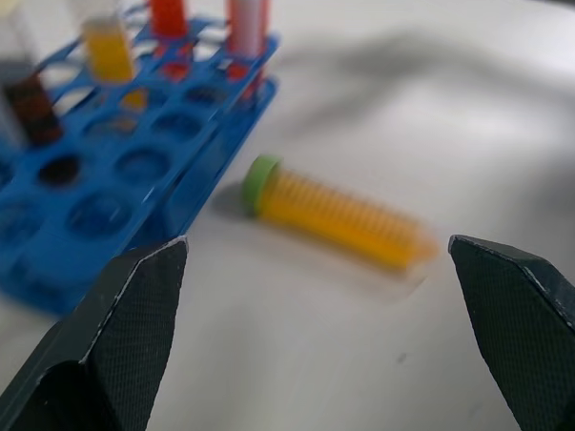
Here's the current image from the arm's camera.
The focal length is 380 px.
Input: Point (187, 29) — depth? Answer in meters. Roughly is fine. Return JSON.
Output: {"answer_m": 0.28}
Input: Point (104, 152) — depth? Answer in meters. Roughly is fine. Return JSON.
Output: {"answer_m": 0.19}
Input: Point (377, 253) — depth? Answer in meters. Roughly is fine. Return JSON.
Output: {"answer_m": 0.21}
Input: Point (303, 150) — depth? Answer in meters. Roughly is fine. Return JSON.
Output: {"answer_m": 0.28}
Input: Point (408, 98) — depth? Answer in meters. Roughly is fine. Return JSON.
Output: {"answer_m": 0.33}
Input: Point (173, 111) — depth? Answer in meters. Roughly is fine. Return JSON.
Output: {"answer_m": 0.22}
